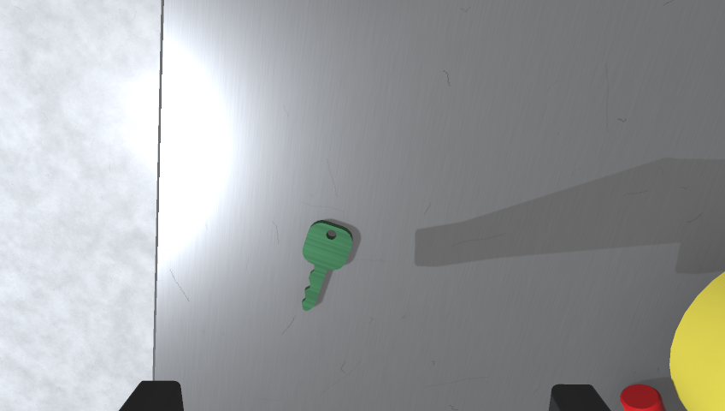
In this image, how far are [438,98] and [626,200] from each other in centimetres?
8.2

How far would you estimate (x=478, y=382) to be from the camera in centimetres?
19.1

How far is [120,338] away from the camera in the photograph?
3.446ft

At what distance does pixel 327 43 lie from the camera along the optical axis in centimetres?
15.3

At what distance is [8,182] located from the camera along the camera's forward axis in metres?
0.949

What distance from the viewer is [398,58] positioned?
6.05 inches

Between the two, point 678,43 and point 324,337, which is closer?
point 678,43

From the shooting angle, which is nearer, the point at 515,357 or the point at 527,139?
the point at 527,139

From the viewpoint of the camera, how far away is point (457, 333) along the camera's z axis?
184 millimetres

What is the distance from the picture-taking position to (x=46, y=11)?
2.766ft

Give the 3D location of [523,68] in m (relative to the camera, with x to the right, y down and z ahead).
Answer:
(0.057, -0.048, 0.153)

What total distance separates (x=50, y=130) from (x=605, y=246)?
106.8cm

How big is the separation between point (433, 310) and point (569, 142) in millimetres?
85

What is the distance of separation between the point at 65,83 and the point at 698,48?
104.4cm

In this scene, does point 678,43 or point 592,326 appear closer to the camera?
point 678,43

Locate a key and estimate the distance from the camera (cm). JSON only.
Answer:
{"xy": [324, 255], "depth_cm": 17.3}

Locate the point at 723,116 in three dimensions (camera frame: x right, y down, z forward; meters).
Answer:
(0.128, -0.031, 0.154)

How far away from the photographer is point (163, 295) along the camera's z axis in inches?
7.31
